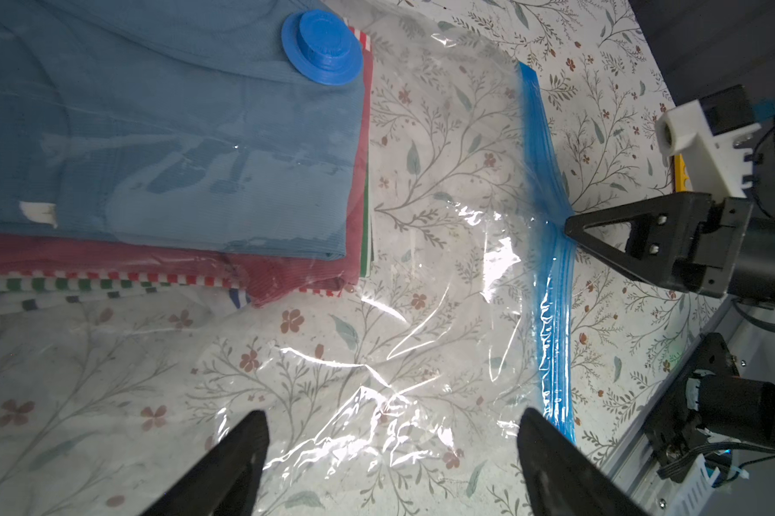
How far forward is the cap, measured from the fingertips along where the gripper points?
Answer:
Roughly 15.1 cm ahead of the tips.
How far across, left or right, is the cap from the jaws?
Answer:
Roughly 4.3 cm left.
